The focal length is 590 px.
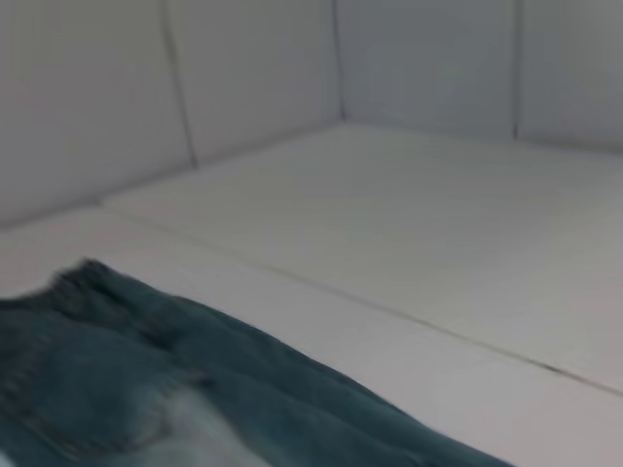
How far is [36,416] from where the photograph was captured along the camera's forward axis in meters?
0.398

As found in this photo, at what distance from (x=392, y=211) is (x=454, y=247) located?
13.1cm

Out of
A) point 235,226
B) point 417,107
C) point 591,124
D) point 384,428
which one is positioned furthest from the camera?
point 417,107

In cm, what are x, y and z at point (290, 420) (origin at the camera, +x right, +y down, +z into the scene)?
(-1.7, 11.4, 36.3)

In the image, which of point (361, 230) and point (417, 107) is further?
point (417, 107)

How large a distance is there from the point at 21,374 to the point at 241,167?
598mm

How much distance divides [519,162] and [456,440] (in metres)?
0.608

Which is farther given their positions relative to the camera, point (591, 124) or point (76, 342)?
point (591, 124)

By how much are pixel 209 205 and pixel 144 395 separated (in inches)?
18.79

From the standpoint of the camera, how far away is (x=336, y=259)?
2.065 feet

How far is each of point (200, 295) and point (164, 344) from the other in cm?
11.6

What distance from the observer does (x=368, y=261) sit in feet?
2.027

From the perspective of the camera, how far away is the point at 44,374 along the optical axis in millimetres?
419

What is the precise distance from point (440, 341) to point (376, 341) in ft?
0.167

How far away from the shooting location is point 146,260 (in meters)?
0.665

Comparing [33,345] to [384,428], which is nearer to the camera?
[384,428]

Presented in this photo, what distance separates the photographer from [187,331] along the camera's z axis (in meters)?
0.466

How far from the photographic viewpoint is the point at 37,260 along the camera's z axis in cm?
68.8

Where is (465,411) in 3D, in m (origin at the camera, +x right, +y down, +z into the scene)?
(0.098, 0.117, 0.395)

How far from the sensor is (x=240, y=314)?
1.753 ft

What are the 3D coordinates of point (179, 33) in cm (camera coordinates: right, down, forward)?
(-21.2, -31.0, 91.2)

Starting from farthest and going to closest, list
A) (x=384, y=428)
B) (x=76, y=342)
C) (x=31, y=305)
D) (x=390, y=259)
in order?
(x=390, y=259), (x=31, y=305), (x=76, y=342), (x=384, y=428)

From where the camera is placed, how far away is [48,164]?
0.820 m
